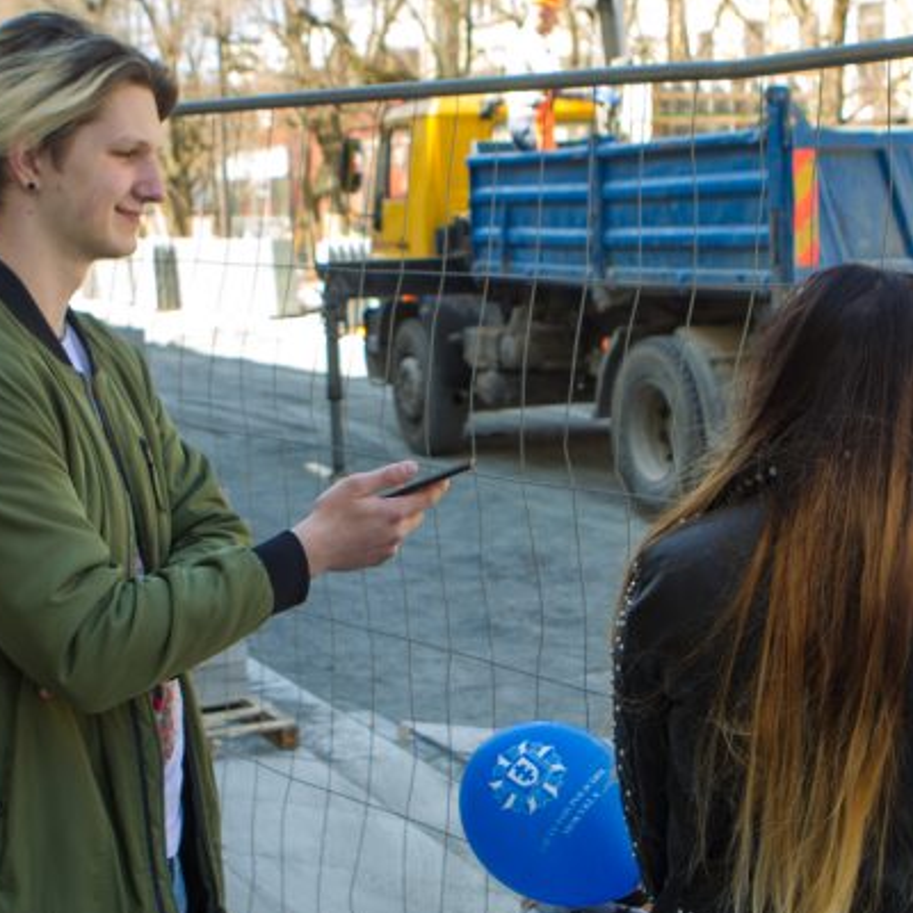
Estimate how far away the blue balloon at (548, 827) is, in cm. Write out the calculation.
Edge pixels: (546, 721), (547, 907)
Real span ≈ 29.2 cm
Apparent span = √((547 − 546)² + (907 − 721)²) = 186 px
Focal length ≈ 1690 px
Depth = focal length × real span ÷ apparent span = 1690 × 29.2 ÷ 186 = 265.3 cm
